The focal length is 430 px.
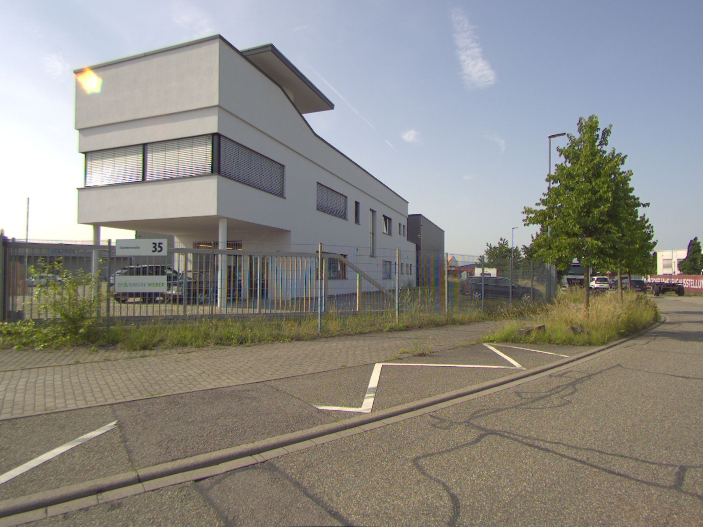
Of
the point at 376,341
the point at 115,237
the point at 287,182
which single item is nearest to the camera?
the point at 376,341

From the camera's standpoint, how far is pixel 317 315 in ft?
33.8

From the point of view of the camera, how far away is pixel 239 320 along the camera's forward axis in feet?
35.8

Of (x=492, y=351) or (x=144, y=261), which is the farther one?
(x=144, y=261)

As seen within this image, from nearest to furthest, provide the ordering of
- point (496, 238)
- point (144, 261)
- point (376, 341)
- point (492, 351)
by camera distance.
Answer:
1. point (492, 351)
2. point (376, 341)
3. point (144, 261)
4. point (496, 238)

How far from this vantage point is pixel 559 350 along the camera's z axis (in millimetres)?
8647

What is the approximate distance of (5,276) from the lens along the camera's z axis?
30.6 ft

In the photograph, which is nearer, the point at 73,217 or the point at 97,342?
the point at 97,342

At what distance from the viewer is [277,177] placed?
822 inches

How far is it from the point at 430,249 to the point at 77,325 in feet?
30.7

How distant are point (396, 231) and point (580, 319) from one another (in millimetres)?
32313

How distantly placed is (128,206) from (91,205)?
83.4 inches

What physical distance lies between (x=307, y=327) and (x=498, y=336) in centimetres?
438

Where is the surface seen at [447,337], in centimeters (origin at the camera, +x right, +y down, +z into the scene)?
(210, 158, 965)

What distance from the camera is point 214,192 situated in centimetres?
1619

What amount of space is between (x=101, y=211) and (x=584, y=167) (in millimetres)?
18056

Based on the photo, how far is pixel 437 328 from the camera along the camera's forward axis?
11.1 metres

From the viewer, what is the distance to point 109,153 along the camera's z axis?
18.2 m

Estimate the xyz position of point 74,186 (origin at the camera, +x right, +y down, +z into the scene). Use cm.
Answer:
(-1229, -327, 1863)

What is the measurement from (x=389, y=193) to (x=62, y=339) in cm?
3453

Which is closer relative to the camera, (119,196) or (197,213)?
(197,213)

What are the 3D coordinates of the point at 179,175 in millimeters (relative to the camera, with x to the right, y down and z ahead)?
(-6760, -3314, 16713)

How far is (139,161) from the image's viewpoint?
17.5m
